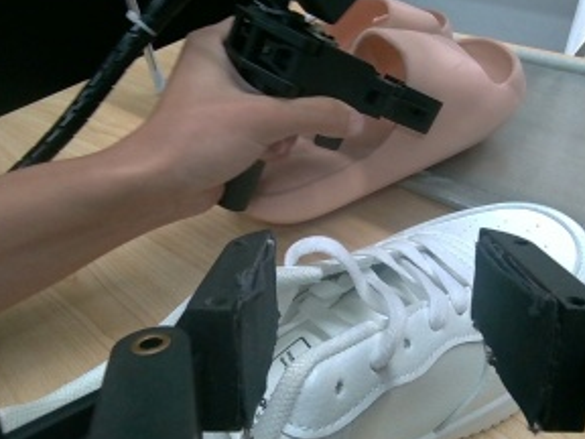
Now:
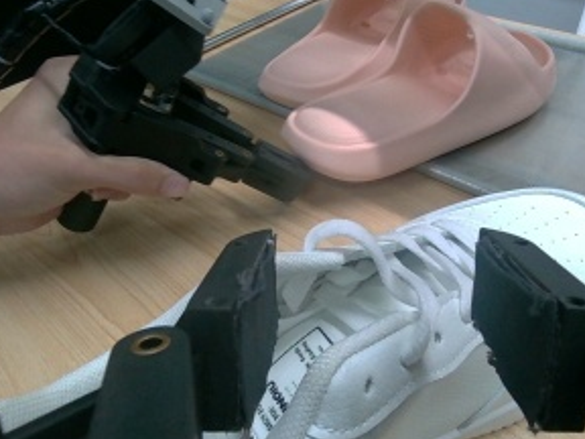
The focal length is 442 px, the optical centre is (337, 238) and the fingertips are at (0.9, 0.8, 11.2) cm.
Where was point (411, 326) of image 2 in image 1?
[380, 333]
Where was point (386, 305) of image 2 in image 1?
[363, 315]
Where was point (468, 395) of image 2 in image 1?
[439, 398]
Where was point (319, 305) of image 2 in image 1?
[303, 317]
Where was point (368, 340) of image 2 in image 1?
[339, 346]
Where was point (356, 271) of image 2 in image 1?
[337, 284]
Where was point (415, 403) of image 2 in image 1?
[386, 405]
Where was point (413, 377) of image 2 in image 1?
[382, 380]
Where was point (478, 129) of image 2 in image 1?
[449, 146]
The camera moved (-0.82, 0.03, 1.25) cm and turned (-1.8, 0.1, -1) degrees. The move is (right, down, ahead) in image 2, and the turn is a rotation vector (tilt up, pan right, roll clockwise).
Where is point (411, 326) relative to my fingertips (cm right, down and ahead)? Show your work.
Match in image 1: (380, 333)
Lens distortion: small
Without the rotation = (380, 333) rotated by (1.8, -0.1, 1) degrees = (377, 319)
Parallax in x = 377 - 411 = -34 px
Pixels from centre = 377 - 337 = 40 px
Depth = (focal length * move right - pixels from centre * move ahead) / parallax = (442 * (-0.82) - 40 * 1.25) / (-34) = (-362.44 - 50) / (-34) = -412.44 / (-34) = 12.1 cm
Right of the camera = (x - centre x) * depth / focal length = (411 - 337) * 12.1 / 442 = 2.0 cm
Down from the camera = (y - centre y) * depth / focal length = (326 - 238) * 12.1 / 442 = 2.4 cm
Offset = (right, down, depth) - fingertips = (2.0, 2.4, 12.1) - (0.9, 0.8, 11.2) = (1.1, 1.6, 0.9) cm
Between the fingers? maybe
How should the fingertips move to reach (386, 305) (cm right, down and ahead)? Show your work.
Match in image 1: (363, 315)
Lens distortion: small
Without the rotation = (363, 315) rotated by (1.8, -0.1, 1) degrees = (361, 301)
Parallax in x = 361 - 386 = -25 px
Pixels from centre = 361 - 337 = 24 px
Depth = (focal length * move right - pixels from centre * move ahead) / parallax = (442 * (-0.82) - 24 * 1.25) / (-25) = (-362.44 - 30) / (-25) = -392.44 / (-25) = 15.7 cm
Right of the camera = (x - centre x) * depth / focal length = (386 - 337) * 15.7 / 442 = 1.7 cm
Down from the camera = (y - centre y) * depth / focal length = (305 - 238) * 15.7 / 442 = 2.4 cm
Offset = (right, down, depth) - fingertips = (1.7, 2.4, 15.7) - (0.9, 0.8, 11.2) = (0.8, 1.6, 4.5) cm
Between the fingers? no
